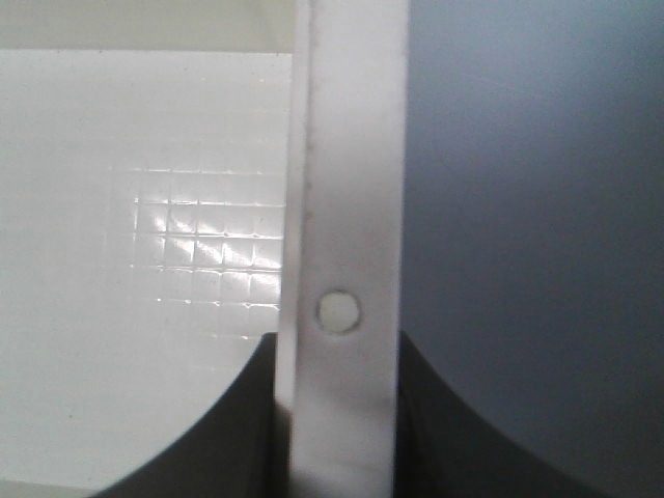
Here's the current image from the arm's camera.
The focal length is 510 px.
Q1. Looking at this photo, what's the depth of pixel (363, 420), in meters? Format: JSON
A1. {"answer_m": 0.074}

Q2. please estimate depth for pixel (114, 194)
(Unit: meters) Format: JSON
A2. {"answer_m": 0.297}

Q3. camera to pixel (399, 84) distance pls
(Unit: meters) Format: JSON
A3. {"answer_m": 0.087}

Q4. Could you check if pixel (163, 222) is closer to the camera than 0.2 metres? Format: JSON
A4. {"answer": false}

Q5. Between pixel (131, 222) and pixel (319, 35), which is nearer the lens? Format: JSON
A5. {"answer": "pixel (319, 35)"}

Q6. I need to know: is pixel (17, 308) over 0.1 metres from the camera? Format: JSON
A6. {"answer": true}

